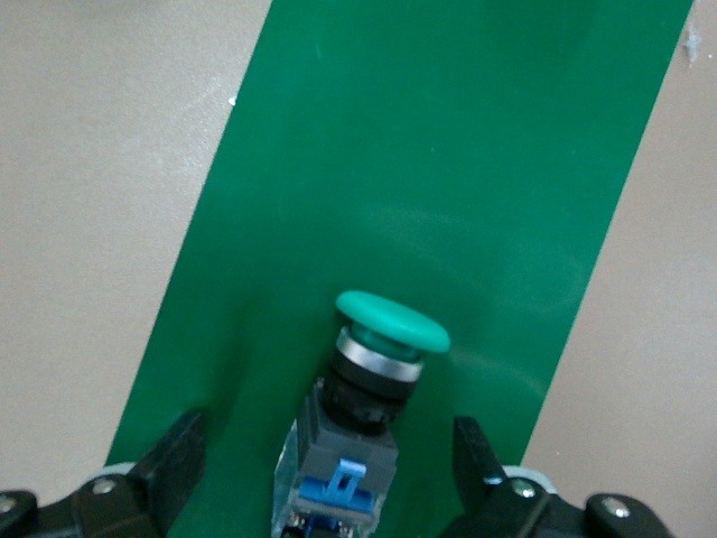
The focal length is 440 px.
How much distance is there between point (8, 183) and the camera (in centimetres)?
19.4

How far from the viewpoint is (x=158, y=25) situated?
0.200m

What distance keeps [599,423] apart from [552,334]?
0.135 metres

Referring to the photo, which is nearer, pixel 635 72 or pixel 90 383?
pixel 635 72

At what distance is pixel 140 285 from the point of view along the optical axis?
0.680ft

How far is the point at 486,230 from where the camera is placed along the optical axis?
16.0cm

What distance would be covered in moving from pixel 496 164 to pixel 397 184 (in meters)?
0.039

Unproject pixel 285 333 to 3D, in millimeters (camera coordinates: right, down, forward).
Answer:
(-26, 22, 149)

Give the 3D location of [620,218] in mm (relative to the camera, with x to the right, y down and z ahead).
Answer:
(152, -31, 253)

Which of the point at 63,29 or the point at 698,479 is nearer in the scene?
the point at 63,29

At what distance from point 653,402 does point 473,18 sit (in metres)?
0.250

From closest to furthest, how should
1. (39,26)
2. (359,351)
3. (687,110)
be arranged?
(359,351)
(39,26)
(687,110)

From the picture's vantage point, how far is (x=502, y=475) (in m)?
0.113

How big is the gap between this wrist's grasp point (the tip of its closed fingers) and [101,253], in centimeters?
13.6

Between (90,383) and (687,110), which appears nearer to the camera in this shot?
(90,383)

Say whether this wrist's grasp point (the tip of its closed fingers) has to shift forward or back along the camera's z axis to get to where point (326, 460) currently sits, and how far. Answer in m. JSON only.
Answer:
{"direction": "back", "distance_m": 0.038}

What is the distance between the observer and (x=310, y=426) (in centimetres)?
13.3

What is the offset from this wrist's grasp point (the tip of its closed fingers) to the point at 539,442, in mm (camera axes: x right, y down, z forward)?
(116, 41, 90)

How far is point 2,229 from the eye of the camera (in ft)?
0.638

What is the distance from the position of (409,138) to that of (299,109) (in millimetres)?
39

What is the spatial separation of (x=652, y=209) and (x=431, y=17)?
0.619 ft

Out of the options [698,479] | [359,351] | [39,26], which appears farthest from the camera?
[698,479]

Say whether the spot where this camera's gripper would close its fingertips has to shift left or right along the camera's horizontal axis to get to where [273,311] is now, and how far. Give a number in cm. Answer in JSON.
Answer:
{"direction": "left", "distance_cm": 1.9}

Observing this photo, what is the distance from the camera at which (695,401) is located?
0.273m

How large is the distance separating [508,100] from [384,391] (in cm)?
11.4

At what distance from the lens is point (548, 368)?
6.60 inches

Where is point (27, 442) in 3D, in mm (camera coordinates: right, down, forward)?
(-157, 81, 203)
